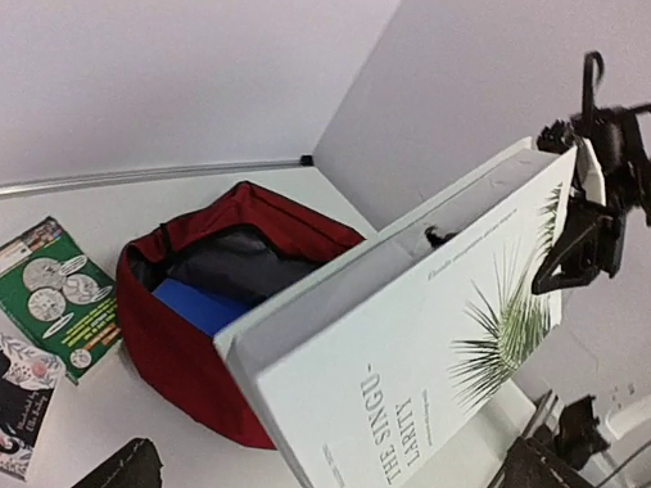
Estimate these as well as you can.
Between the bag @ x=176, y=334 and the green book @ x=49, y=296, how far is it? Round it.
17 centimetres
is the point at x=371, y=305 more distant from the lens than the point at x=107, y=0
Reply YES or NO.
NO
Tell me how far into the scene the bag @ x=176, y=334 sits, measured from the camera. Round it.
41 centimetres
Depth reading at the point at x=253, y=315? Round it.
19 centimetres
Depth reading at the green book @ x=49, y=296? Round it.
43 centimetres
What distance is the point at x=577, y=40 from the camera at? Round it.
61 centimetres
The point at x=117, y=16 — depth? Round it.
49 centimetres
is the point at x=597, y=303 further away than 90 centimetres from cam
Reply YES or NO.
NO
